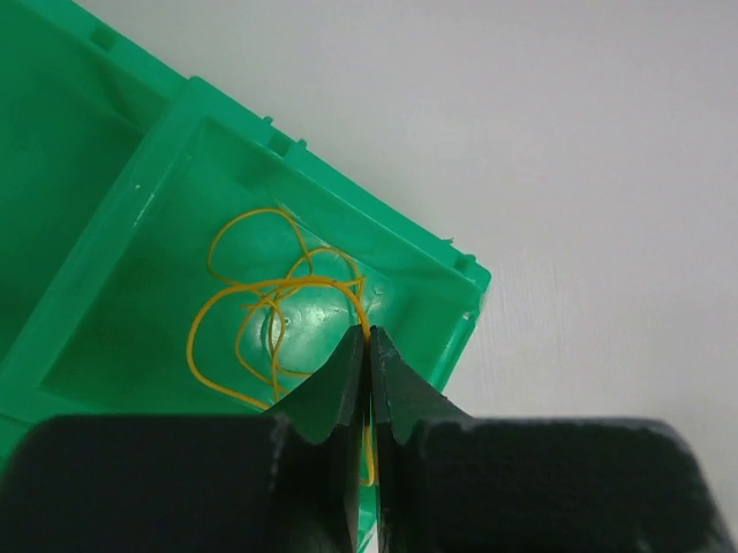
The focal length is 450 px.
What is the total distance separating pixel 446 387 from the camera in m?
0.283

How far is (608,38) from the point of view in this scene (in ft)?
1.034

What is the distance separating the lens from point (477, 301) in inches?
8.49

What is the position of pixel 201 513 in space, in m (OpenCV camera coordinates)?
(-0.011, 0.015, 0.029)

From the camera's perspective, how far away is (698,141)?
1.166 feet

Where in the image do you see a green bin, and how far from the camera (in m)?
(115, 232), 0.140 m

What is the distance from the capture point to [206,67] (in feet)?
0.735

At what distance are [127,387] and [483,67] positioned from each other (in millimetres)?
270

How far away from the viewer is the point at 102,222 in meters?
0.139

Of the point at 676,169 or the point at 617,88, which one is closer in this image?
the point at 617,88

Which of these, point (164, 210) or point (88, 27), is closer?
point (88, 27)

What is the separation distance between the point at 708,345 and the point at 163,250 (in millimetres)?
419

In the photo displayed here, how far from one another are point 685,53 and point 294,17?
0.304m

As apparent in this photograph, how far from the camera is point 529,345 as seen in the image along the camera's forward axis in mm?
305

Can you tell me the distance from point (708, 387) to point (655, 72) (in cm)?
26.0

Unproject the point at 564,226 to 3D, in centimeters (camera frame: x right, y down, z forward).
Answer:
(13.3, -4.0, 31.1)

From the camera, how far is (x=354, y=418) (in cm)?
7.8
